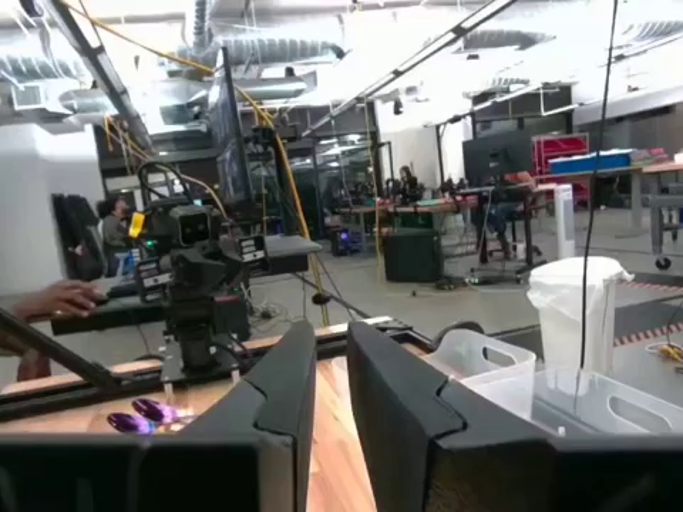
### Please determine whether point 120,283 is closer to the camera than point 91,155. Write 1 for yes and 0 for no.
1

### Does point 488,251 or point 549,342 sit farther from the camera?
Point 488,251

### Tell me the distance from the viewpoint to point 10,39. Round it.
369 cm

### At what distance from the camera does point 172,120 appear? Round it.
517 cm

### I want to know how far point 0,246 is from the camera. Round it.
509 cm

### Point 0,246 is how far from point 120,283? Round it.
518 cm

### How far would I have to move to get from point 172,120 to point 549,342 in a straight line? Round it.
454 cm

